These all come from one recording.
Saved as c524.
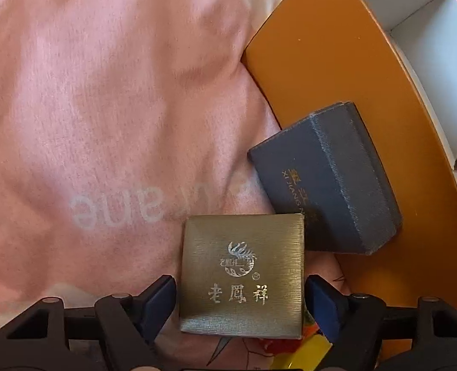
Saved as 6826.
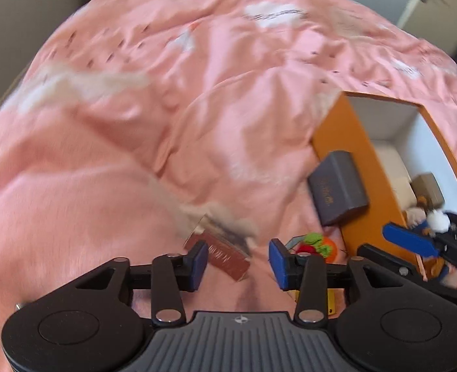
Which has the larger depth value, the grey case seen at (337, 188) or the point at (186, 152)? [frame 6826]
the point at (186, 152)
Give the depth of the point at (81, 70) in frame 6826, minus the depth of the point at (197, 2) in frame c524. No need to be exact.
12 centimetres
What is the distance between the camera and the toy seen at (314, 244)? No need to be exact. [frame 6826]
~26 centimetres
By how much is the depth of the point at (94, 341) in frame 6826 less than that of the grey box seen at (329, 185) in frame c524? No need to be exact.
10 centimetres
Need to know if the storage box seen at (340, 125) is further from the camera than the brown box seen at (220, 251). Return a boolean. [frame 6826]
true
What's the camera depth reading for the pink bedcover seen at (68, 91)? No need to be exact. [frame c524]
~14 centimetres
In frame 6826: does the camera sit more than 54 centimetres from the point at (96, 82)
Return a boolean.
false
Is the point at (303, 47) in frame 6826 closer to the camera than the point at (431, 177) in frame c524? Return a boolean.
false
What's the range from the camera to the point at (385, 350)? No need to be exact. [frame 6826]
~4 centimetres
